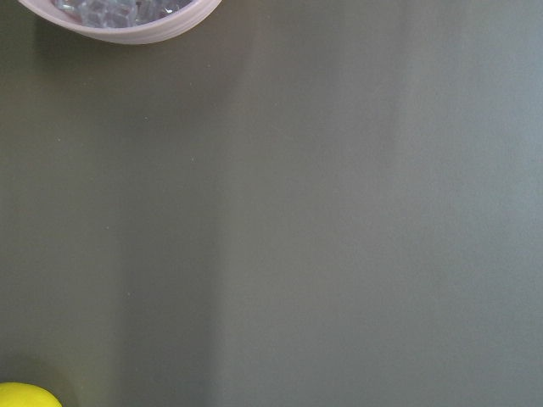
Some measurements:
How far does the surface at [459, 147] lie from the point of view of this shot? 0.366 m
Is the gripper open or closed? Can't tell; no gripper is visible.
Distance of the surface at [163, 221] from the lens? 0.370 m
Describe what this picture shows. A plain grey surface with part of a pale pink bowl holding clear, shiny pieces at the top left and part of a rounded yellow object in the bottom left corner.
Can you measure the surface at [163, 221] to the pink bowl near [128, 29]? 0.169 m
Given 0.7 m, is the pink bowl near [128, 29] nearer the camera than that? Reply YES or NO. YES
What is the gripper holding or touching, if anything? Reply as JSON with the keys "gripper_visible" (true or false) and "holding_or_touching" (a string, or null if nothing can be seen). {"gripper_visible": false, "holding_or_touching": null}
